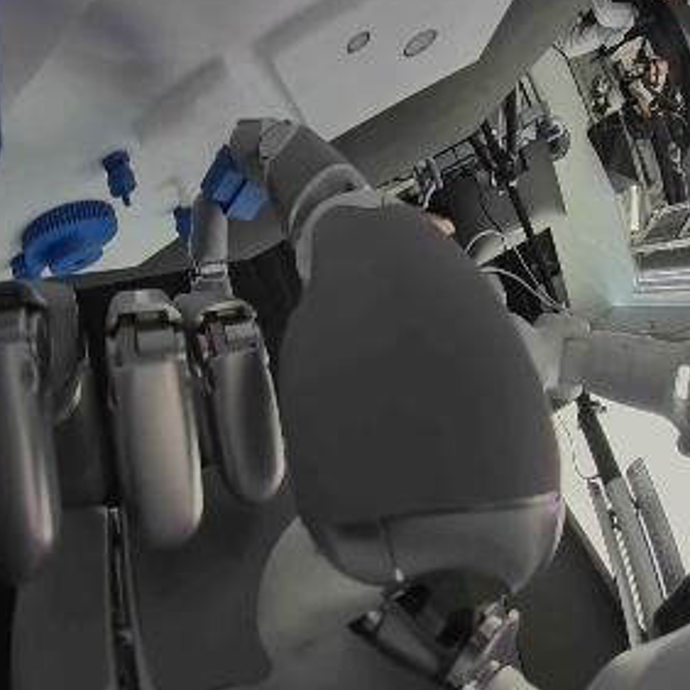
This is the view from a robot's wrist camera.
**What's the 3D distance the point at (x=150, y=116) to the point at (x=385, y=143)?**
I get 34.9 centimetres.

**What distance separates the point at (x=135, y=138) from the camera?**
The camera is 11.7 centimetres from the point at (x=135, y=138).

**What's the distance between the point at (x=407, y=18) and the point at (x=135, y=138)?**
I'd say 14.3 centimetres.

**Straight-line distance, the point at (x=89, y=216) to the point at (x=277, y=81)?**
Straight line: 12.2 centimetres.

